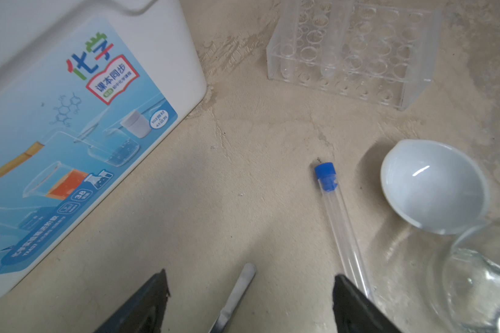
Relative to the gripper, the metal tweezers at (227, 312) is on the left.
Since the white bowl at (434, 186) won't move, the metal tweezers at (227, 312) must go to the right in the image to meet it.
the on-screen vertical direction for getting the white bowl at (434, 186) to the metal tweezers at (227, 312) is down
